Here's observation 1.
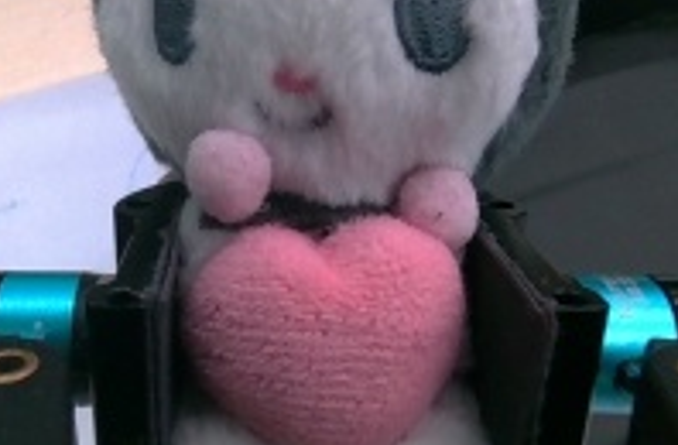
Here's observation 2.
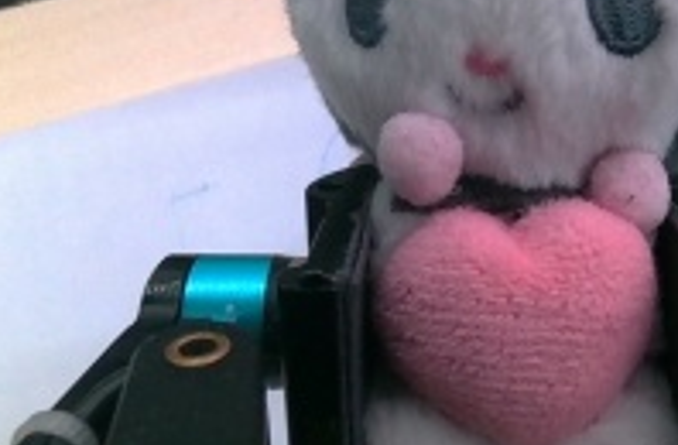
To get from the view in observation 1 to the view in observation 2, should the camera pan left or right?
left
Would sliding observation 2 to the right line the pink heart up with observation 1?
no
